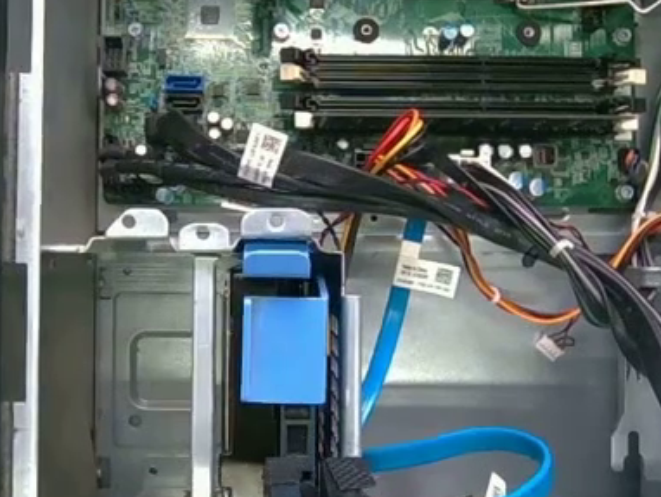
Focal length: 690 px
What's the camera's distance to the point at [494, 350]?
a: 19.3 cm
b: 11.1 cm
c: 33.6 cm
c: 33.6 cm
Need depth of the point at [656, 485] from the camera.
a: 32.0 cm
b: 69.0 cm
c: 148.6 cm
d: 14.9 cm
a: 32.0 cm
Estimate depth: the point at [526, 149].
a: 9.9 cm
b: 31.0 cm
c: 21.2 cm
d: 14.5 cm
b: 31.0 cm
